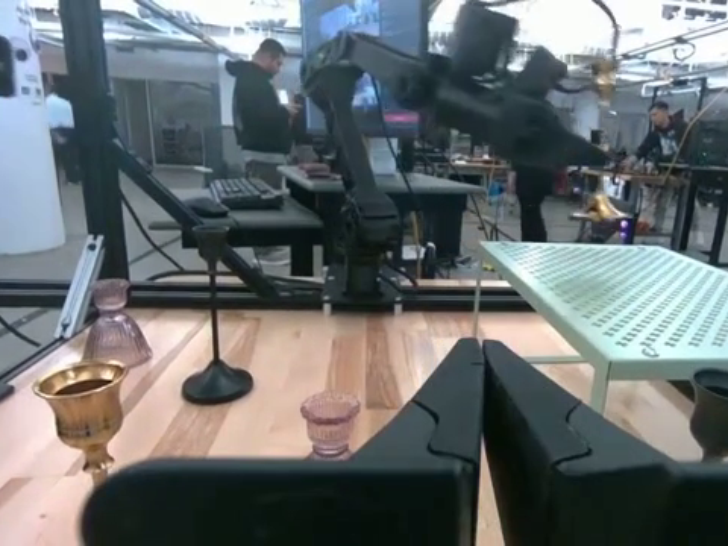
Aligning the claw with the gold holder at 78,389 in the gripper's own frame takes 0.165m to the left and 0.065m down.
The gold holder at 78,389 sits 0.197m from the gripper's fingertips.
